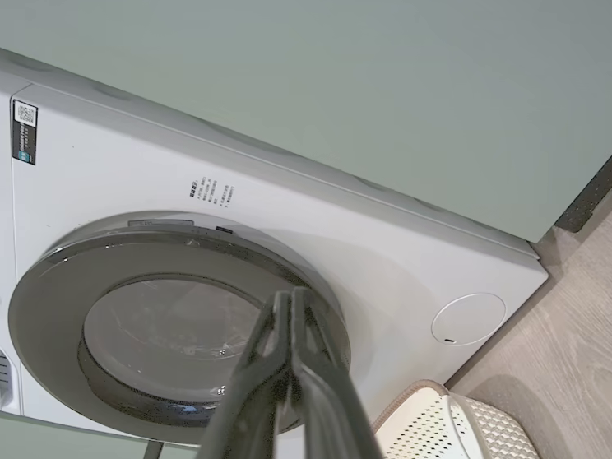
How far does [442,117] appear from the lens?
439 millimetres

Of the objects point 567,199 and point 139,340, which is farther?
point 139,340

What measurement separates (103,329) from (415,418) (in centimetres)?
50.2

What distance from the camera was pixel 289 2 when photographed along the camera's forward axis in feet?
1.204

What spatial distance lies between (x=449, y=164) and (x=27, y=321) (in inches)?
22.83

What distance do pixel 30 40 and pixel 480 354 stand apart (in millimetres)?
749

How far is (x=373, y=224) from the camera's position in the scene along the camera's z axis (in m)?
0.499

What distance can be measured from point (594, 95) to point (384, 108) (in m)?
0.229

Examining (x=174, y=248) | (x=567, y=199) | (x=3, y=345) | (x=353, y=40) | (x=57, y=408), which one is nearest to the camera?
(x=353, y=40)

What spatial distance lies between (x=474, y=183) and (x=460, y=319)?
230 millimetres

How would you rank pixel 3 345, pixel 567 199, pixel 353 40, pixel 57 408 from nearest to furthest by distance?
pixel 353 40 < pixel 567 199 < pixel 3 345 < pixel 57 408

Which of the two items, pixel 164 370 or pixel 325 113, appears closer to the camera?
pixel 325 113

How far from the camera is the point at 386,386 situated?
2.276 ft

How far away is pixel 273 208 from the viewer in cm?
47.3

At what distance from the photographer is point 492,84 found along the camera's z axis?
1.392 feet

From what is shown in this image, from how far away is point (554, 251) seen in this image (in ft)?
2.011

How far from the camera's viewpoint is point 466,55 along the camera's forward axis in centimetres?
40.7

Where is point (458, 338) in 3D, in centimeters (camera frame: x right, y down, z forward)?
(23.9, 17.2, 63.7)

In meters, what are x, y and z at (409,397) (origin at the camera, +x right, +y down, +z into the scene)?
(0.156, 0.255, 0.608)

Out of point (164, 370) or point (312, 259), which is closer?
point (312, 259)

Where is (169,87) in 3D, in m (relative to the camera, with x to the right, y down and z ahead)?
(-0.136, -0.141, 0.396)

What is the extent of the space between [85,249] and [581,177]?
596 millimetres

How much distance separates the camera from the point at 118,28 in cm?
36.5
